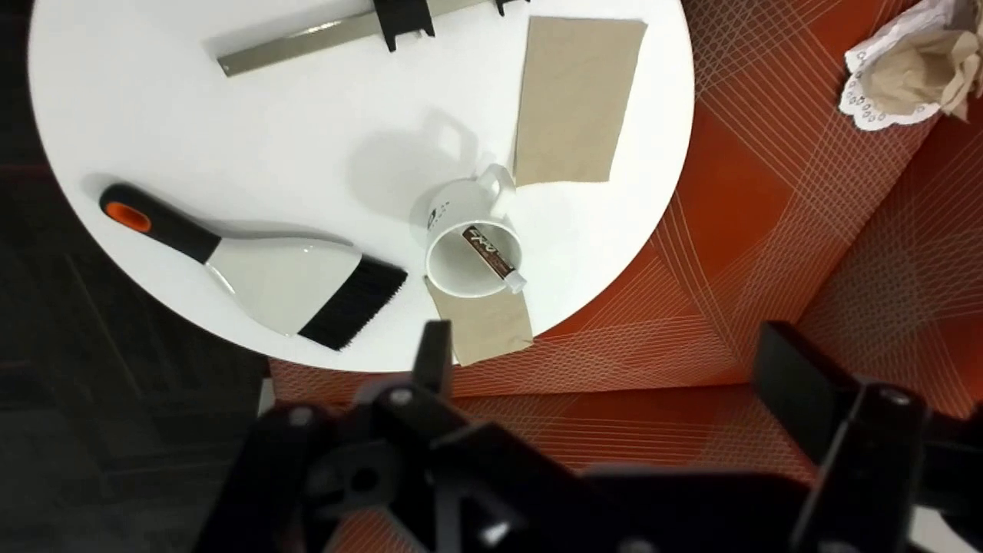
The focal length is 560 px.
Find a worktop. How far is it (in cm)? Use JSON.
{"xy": [284, 146], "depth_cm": 51.8}
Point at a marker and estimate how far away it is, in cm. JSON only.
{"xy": [489, 251], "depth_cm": 54.7}
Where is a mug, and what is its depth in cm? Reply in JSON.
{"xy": [455, 212], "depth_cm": 51.5}
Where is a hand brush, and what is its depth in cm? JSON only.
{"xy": [284, 276], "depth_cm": 58.9}
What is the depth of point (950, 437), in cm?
11.1
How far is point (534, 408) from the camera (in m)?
1.28
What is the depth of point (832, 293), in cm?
123.8
